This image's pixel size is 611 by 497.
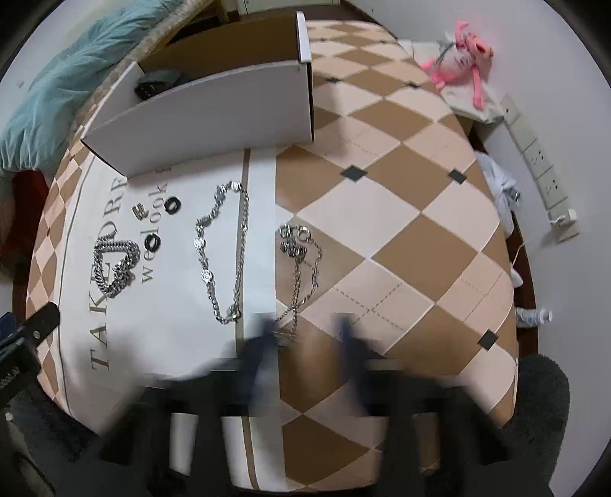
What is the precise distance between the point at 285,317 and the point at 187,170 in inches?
5.36

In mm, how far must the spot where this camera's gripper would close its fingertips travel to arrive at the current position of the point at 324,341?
15

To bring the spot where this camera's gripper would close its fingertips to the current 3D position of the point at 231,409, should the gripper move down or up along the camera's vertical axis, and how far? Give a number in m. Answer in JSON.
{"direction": "down", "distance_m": 0.017}

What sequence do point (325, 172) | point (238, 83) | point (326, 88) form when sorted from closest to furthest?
point (238, 83) < point (325, 172) < point (326, 88)

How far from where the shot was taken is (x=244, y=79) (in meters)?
0.098

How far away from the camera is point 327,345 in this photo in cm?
12.4

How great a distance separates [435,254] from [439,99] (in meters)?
0.171

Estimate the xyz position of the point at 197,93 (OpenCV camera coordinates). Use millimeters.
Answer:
(-62, -97, 101)

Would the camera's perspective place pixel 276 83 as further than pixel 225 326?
No

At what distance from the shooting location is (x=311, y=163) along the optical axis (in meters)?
0.154

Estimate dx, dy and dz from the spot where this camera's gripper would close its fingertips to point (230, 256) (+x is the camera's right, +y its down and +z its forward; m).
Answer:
(-0.046, -0.039, 0.012)

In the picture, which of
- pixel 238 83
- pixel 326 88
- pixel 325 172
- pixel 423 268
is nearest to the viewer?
pixel 238 83

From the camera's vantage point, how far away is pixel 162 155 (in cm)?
15.0

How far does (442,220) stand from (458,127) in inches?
4.29

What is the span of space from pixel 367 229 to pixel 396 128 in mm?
96

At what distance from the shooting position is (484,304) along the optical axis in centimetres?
12.0

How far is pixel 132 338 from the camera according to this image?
13.2 centimetres

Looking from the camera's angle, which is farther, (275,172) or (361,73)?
(361,73)

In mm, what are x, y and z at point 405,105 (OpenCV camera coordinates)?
(92, -140, 165)

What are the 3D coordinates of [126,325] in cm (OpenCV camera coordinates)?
(-13.2, 4.8, 13.4)

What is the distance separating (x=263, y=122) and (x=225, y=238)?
81 mm

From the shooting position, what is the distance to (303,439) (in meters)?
0.110

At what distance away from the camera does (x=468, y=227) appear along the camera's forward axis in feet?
0.437

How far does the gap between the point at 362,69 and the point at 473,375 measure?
29.1cm

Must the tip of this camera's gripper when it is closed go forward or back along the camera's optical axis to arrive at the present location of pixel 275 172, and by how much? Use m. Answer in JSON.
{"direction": "forward", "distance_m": 0.024}

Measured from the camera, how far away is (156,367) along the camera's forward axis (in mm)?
126

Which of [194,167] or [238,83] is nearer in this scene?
[238,83]
